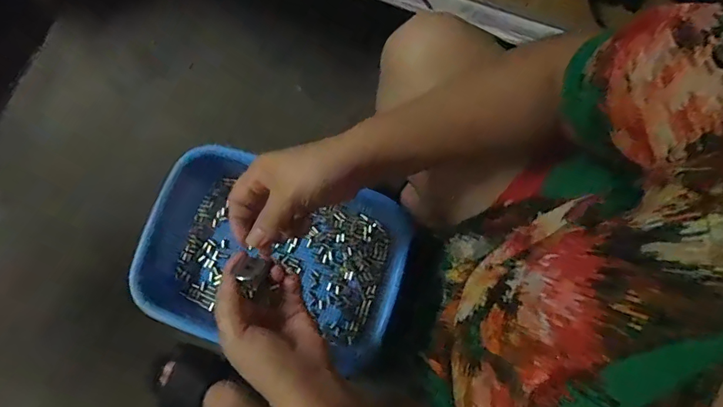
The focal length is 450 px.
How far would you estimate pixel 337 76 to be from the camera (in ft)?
3.032

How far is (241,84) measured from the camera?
96.5cm

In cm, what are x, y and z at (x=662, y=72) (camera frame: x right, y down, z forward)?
(18.9, -8.2, 28.1)

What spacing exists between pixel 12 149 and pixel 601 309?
39.33 inches

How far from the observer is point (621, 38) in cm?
32.6

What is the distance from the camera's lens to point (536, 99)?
0.402 metres

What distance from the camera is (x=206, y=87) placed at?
3.149 feet

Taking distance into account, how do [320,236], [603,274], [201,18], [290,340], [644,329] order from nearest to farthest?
[644,329] < [603,274] < [290,340] < [320,236] < [201,18]

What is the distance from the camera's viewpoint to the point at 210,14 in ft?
2.871

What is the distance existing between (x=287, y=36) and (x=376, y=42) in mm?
180

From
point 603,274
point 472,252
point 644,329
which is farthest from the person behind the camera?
point 472,252

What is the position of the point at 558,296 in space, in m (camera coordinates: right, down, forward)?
(0.135, 0.064, 0.308)

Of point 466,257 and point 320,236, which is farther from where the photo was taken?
point 320,236

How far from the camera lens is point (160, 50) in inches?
35.89

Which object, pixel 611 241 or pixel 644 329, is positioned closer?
pixel 644 329

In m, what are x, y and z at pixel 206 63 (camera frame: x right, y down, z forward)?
(-0.323, -0.291, 0.934)

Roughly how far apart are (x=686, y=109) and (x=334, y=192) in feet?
0.821

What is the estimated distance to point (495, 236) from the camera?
479 millimetres

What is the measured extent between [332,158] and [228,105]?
695mm

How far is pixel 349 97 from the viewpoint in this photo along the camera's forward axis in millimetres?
954

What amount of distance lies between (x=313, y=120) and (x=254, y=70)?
0.534ft

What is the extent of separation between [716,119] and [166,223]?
1.829 ft

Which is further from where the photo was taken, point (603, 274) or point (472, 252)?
point (472, 252)
